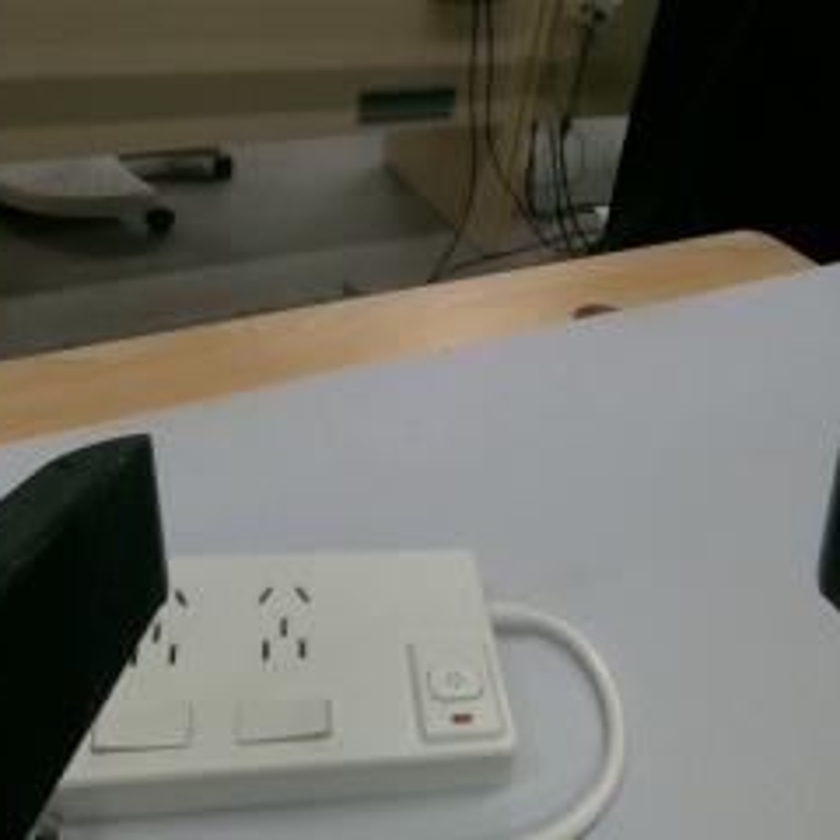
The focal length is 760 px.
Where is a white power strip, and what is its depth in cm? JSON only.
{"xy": [313, 691], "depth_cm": 25.5}
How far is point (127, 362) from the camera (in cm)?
44.7
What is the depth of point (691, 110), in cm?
130.4
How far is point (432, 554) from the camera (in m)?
0.30
